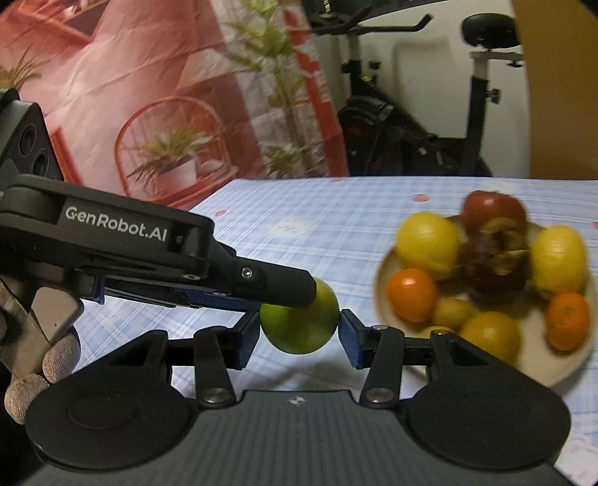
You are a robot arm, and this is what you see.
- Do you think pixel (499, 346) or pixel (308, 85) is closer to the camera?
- Pixel (499, 346).
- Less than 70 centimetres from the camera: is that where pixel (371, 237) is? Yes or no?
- Yes.
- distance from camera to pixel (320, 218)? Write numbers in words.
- Forty centimetres.
